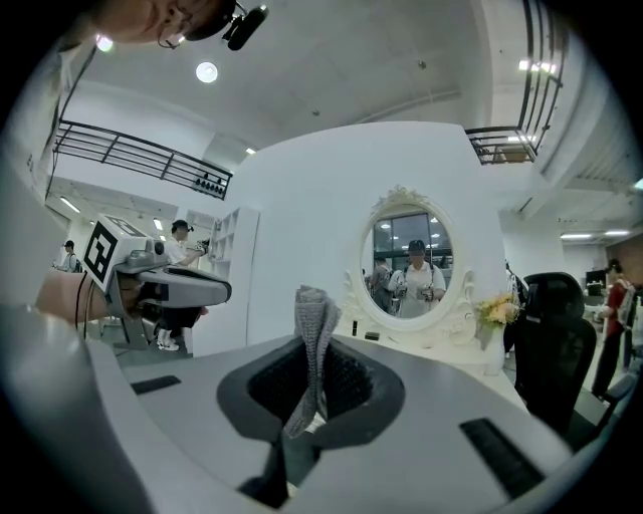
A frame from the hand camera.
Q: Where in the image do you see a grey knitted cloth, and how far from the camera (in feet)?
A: (x=313, y=341), 0.3 feet
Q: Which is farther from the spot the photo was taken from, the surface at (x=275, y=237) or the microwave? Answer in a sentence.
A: I can't spot any microwave.
